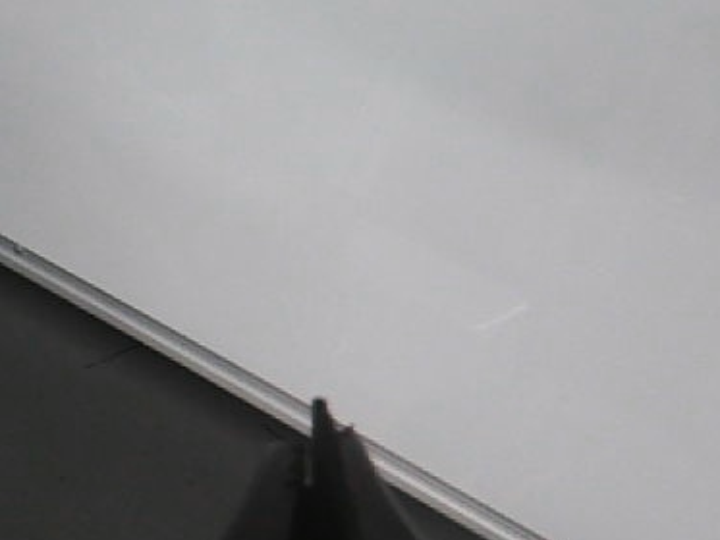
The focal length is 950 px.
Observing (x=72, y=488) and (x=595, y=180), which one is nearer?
(x=595, y=180)

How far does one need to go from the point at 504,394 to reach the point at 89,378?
920 millimetres

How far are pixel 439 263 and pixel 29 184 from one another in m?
0.238

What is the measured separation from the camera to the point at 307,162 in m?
0.446

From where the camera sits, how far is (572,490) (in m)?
0.460

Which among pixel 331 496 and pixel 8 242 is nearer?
pixel 331 496

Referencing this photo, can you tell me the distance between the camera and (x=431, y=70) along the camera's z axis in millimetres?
404

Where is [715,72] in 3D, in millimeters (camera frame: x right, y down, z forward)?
(131, -73, 361)

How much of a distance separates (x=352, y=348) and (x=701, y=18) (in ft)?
0.724

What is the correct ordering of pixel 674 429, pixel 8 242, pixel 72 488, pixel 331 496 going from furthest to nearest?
1. pixel 72 488
2. pixel 8 242
3. pixel 674 429
4. pixel 331 496

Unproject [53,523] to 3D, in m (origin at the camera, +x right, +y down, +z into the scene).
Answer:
(-0.382, 0.316, 1.172)

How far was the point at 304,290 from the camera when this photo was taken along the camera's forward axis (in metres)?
0.476

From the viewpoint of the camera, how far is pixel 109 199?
0.502m

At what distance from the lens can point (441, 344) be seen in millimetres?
457

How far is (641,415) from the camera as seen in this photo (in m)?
0.429

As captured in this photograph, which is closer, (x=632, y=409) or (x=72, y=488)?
(x=632, y=409)

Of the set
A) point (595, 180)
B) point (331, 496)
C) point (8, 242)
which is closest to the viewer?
point (331, 496)

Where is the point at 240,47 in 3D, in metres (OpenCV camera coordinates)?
(-0.055, -0.103, 0.436)

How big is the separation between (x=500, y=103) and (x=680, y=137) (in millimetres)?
71

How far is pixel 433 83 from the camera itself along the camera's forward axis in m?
0.406

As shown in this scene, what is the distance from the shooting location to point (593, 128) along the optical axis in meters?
0.387

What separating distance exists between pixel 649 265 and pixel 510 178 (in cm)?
6.7

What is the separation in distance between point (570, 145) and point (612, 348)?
9.2 cm
